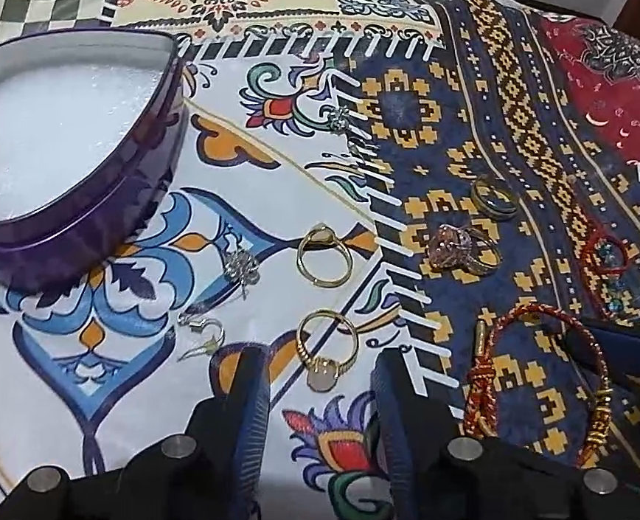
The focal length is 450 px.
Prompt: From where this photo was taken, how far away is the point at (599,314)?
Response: Somewhere near 16.1 centimeters.

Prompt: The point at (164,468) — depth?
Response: Close to 7.0 centimeters.

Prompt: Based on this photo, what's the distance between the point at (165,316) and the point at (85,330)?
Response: Around 2.4 centimeters, point to point.

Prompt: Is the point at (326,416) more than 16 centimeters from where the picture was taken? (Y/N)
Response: N.

